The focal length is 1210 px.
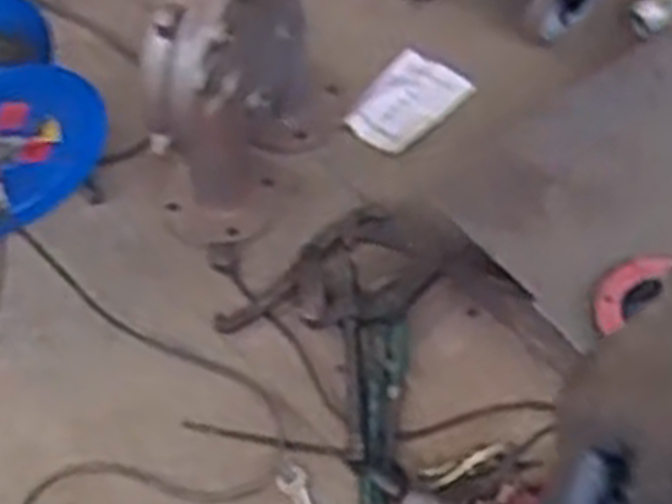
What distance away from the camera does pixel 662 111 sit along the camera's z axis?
168.1 cm

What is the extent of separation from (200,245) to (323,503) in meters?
0.423

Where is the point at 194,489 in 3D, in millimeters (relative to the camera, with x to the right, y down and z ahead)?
(-174, 293, 1476)

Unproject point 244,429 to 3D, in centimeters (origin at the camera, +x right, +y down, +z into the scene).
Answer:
(-11.6, 22.3, 151.3)

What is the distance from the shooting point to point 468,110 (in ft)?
6.033

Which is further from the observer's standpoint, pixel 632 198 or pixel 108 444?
pixel 632 198

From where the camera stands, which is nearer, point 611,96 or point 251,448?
point 251,448

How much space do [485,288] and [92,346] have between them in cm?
52.6

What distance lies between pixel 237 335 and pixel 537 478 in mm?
424

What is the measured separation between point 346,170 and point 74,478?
595 millimetres

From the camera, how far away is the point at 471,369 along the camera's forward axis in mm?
1550

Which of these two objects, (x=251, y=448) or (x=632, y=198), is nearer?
(x=251, y=448)

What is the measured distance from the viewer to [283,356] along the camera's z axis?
5.159 feet

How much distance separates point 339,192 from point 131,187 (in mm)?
298

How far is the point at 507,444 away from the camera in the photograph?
4.822ft

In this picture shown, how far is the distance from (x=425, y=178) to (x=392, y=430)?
0.408 meters

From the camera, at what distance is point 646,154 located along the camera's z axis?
1678 mm

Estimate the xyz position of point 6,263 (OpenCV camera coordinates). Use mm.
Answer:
(-450, 16, 1615)

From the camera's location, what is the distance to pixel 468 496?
4.687 feet

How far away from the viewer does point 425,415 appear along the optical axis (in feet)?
4.977

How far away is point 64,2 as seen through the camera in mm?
2026
